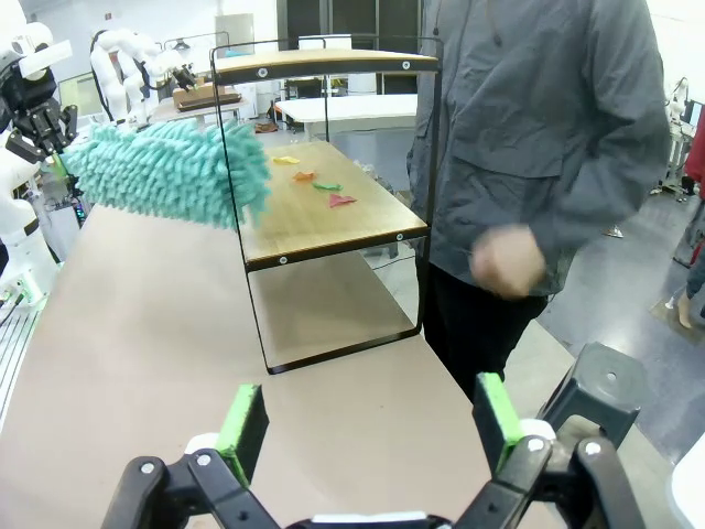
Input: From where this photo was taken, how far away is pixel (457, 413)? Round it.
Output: Around 16 in.
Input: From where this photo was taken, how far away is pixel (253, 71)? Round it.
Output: Around 11 in.
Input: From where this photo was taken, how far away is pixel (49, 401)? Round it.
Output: Around 16 in.
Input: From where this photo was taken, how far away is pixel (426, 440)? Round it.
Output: Around 15 in.
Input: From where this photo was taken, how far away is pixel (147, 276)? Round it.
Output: Around 26 in.
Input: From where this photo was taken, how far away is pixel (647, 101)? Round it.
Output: Around 13 in.
